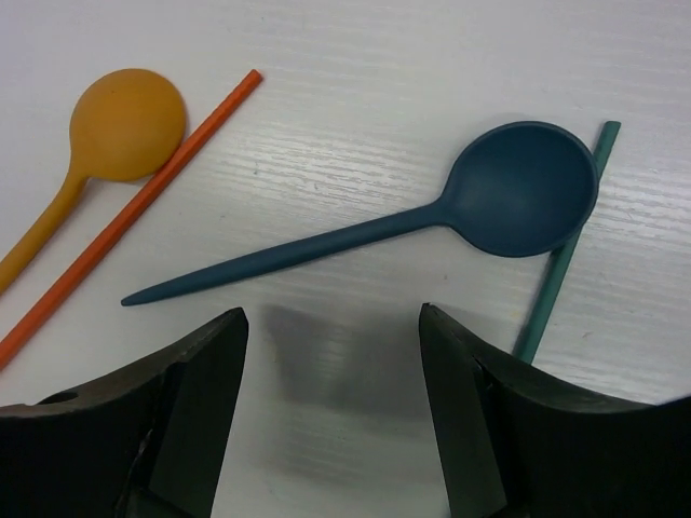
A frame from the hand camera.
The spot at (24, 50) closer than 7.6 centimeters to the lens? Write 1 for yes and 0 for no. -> 0
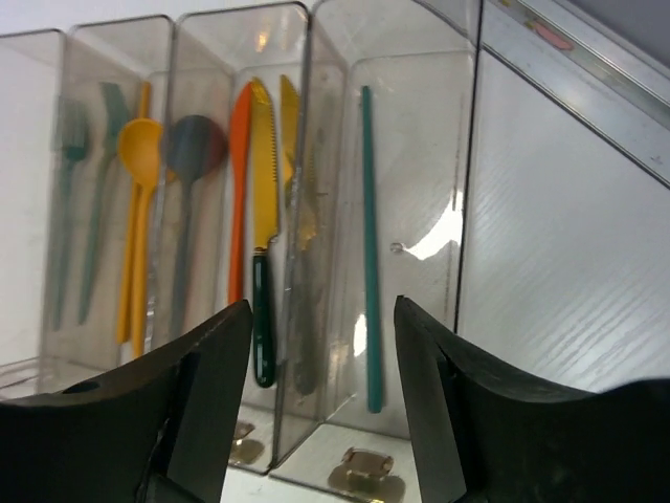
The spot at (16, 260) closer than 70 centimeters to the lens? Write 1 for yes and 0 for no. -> 1
